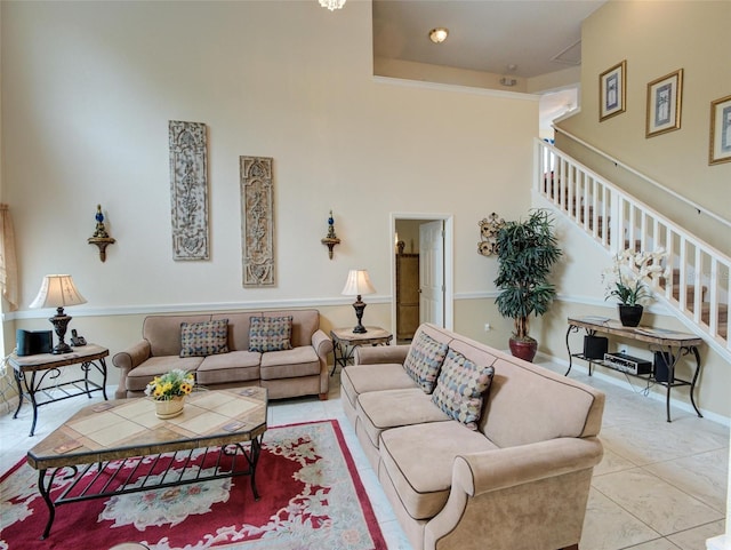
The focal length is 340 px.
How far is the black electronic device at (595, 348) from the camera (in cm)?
385.5
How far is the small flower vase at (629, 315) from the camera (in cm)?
349.2
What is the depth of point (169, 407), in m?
2.17
